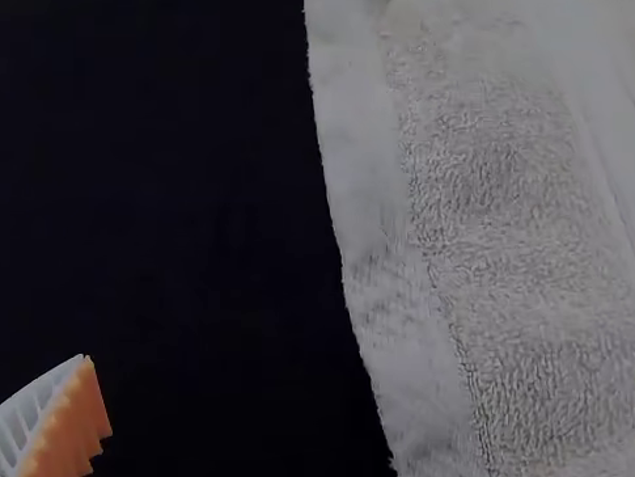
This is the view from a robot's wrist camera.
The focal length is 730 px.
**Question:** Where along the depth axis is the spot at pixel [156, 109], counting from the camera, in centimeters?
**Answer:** 18.2 cm.

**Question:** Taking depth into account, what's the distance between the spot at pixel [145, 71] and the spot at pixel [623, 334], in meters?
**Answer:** 0.140 m.

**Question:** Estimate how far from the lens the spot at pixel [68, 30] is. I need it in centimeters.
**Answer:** 19.9 cm.

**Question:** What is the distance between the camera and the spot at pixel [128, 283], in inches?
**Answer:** 6.3 in.

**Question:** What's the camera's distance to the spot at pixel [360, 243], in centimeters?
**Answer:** 16.2 cm.

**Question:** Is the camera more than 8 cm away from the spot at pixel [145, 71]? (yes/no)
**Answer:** Yes.

